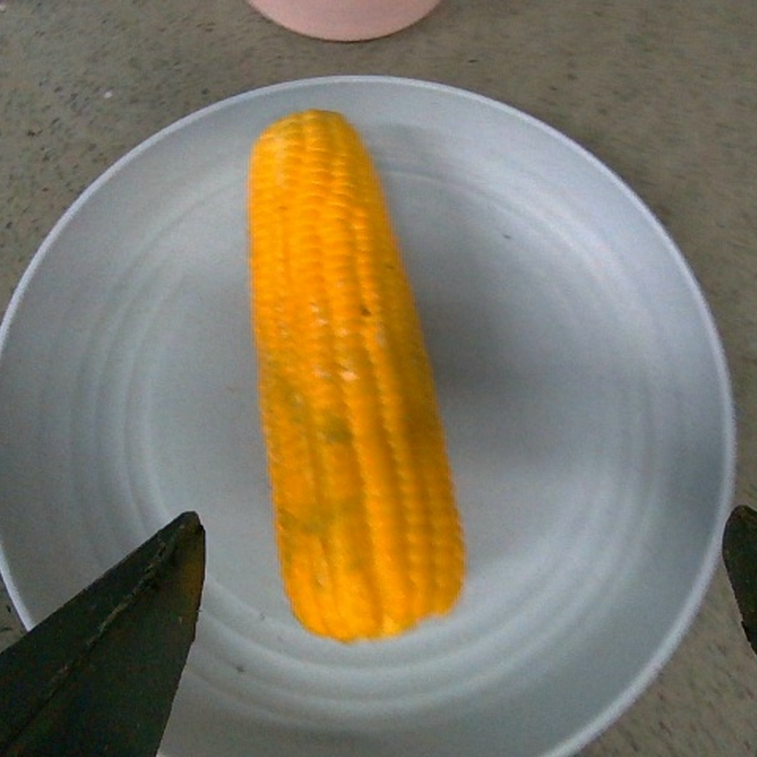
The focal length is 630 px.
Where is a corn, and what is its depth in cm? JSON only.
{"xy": [349, 363], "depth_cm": 16.3}
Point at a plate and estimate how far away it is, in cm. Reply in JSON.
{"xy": [584, 396], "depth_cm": 20.9}
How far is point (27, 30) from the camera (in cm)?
24.1
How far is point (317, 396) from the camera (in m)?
0.161
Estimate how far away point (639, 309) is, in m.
0.205
